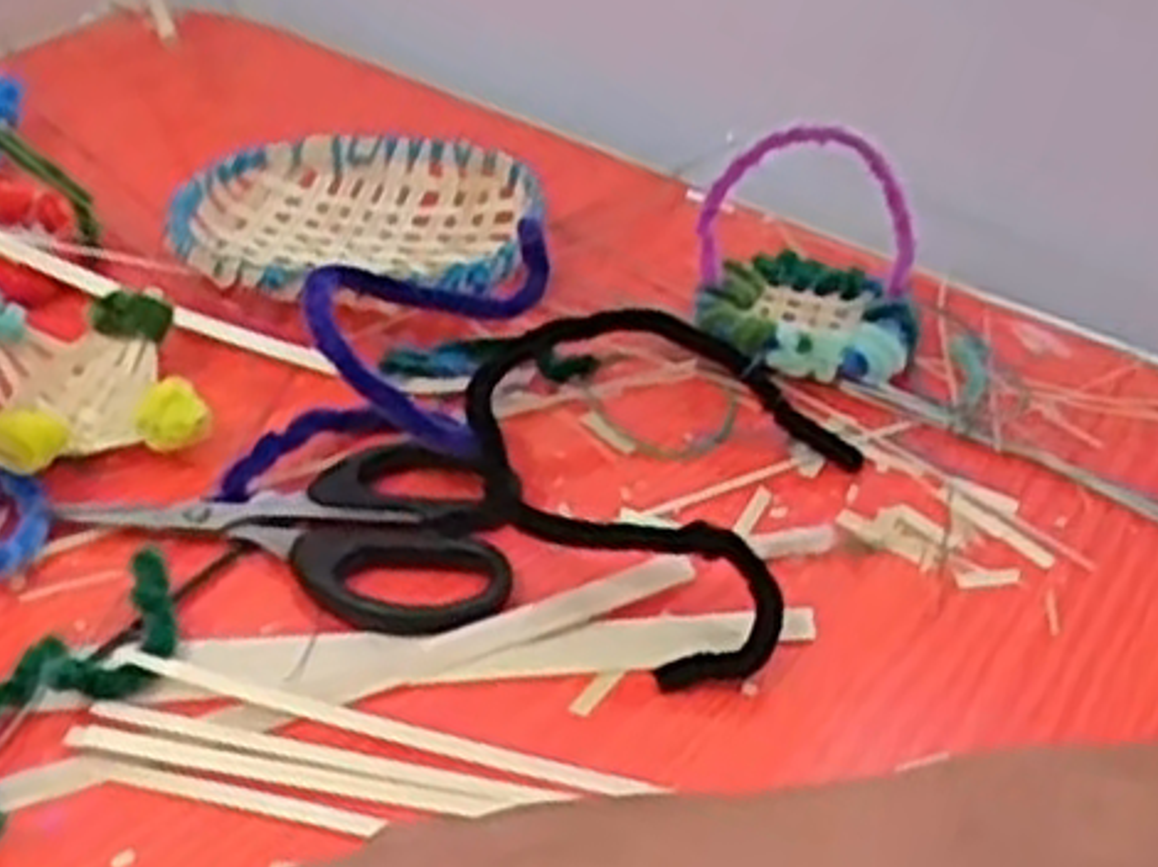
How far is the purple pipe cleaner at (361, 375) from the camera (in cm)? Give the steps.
Edges: (214, 497), (542, 222)
Actual size ≈ 11.0 cm
Size in the image = sqrt((542 - 214)^2 + (497 - 222)^2) = 428 px
Focal length ≈ 1620 px
Distance from the camera = focal length * actual size / size in the image = 1620 * 11.0 / 428 = 41.6 cm
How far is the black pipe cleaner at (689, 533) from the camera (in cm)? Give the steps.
Edges: (484, 363), (775, 651)
Actual size ≈ 10.4 cm
Size in the image = sqrt((775 - 484)^2 + (651 - 363)^2) = 409 px
Distance from the camera = focal length * actual size / size in the image = 1620 * 10.4 / 409 = 41.2 cm
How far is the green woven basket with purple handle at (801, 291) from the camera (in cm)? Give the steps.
Edges: (808, 123), (808, 381)
Actual size ≈ 7.5 cm
Size in the image = 381 - 123 = 258 px
Distance from the camera = focal length * actual size / size in the image = 1620 * 7.5 / 258 = 47.1 cm
